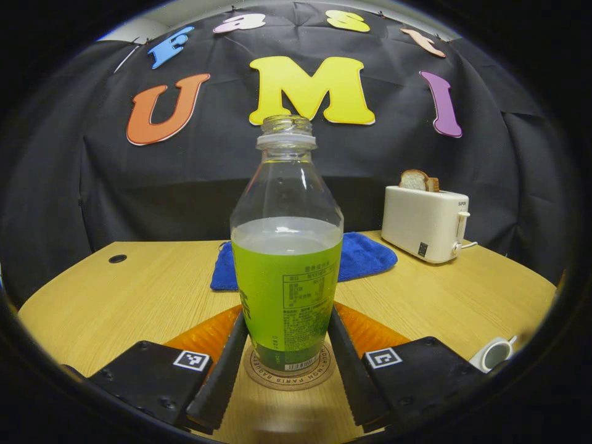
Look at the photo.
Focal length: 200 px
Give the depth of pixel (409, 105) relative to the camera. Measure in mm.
around 430 mm
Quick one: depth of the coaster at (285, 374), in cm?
around 10.9 cm
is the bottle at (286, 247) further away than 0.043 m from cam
yes
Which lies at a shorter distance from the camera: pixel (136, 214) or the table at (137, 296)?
the table at (137, 296)
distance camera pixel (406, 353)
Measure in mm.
around 58 mm
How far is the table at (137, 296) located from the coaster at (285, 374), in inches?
around 9.2 in
